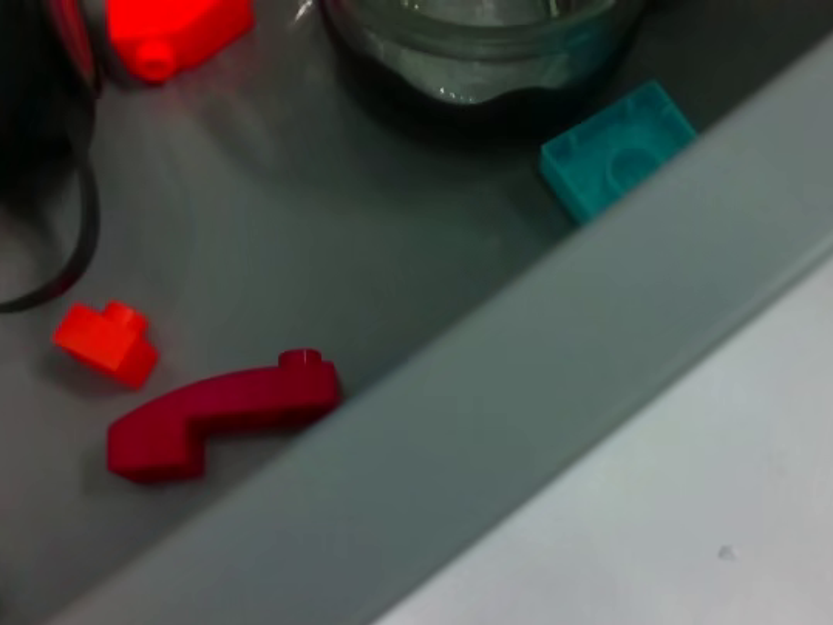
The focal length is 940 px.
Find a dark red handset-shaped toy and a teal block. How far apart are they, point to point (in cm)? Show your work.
Dark red handset-shaped toy: at (217, 416), depth ≈ 19.9 cm
Teal block: at (615, 147), depth ≈ 22.5 cm
Offset in the image plane ≈ 10.9 cm
Depth offset = 22.5 − 19.9 = 2.6 cm
Distance = √(offset in the image plane² + depth offset²) = √(10.9² + 2.6²) = 11.2 cm
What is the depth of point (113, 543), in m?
0.203
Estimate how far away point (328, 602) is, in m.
0.052
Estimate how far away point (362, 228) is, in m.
0.222
